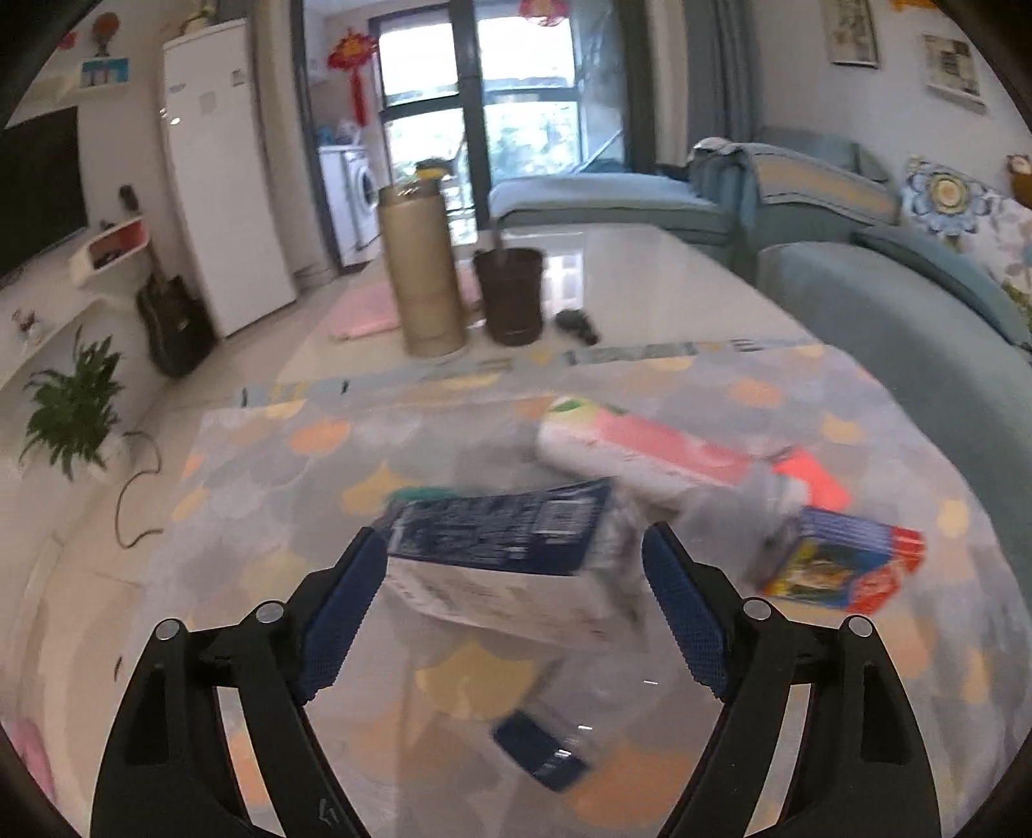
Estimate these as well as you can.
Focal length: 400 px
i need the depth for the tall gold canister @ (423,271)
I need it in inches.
That's 13.6 in.
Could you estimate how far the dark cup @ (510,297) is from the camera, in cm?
The depth is 38.6 cm.
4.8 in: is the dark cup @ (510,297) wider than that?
no
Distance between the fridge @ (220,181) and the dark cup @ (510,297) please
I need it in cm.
189.4 cm
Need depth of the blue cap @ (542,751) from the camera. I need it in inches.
4.2 in, roughly.
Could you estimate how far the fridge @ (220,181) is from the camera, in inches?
Somewhere near 46.8 in.
